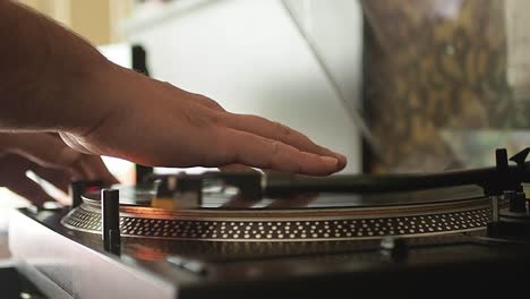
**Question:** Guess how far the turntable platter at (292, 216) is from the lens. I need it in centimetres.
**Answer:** Depth: 82.6 cm.

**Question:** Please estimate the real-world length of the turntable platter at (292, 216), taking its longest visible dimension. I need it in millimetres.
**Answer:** 320 mm, roughly.

